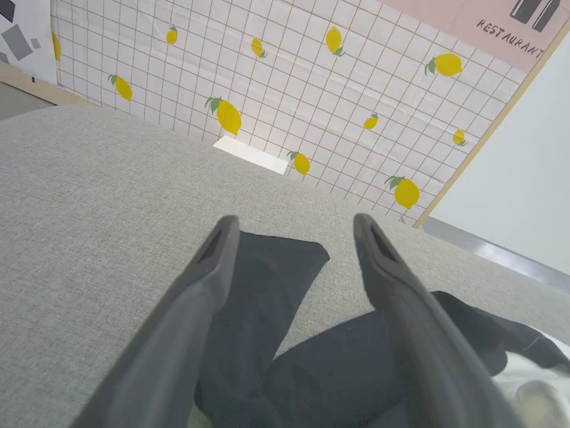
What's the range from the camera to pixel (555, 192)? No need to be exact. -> 95 centimetres
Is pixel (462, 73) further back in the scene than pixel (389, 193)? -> no
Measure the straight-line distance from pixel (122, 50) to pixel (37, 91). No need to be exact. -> 36 centimetres
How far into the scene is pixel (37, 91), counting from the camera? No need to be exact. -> 90 centimetres
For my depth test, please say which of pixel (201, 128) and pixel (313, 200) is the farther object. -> pixel (201, 128)
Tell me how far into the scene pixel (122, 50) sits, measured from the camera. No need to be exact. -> 78 centimetres
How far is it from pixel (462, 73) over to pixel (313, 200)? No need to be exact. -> 58 centimetres
